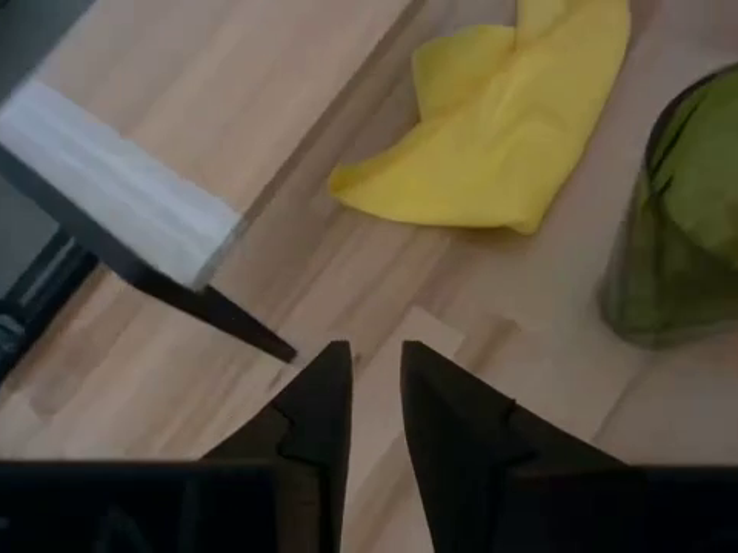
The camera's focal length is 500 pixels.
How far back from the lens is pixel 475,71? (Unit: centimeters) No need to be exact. 36 centimetres
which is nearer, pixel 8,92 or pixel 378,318 pixel 378,318
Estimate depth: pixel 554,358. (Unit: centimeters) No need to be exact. 32 centimetres
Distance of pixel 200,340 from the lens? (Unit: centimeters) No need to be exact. 37 centimetres
